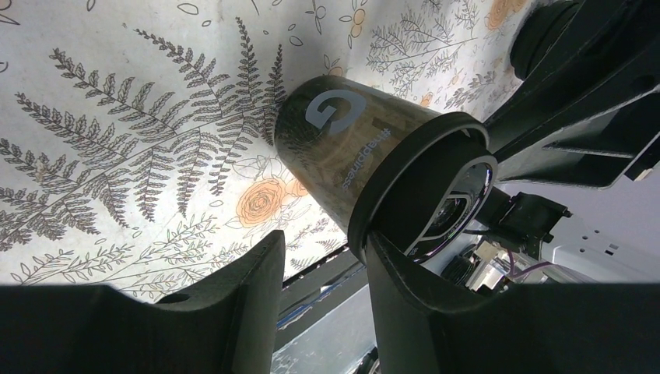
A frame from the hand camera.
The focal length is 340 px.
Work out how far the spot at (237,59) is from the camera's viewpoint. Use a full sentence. Along the camera's viewing axis, the spot at (237,59) is 0.164 m out.
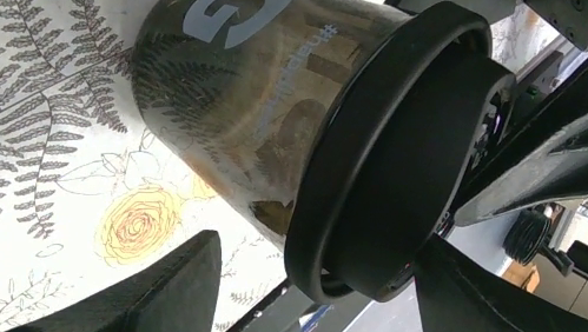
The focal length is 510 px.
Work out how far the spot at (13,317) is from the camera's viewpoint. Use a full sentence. Along the camera's viewing axis, the spot at (13,317) is 0.186 m out.
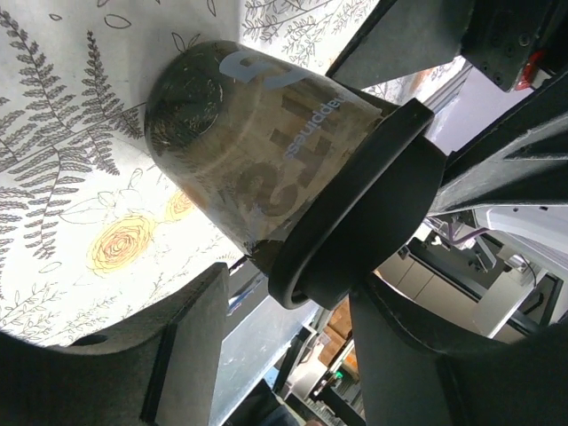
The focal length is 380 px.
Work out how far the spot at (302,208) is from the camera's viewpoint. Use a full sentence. Along the camera's viewing axis, the spot at (302,208) is 0.110 m out.
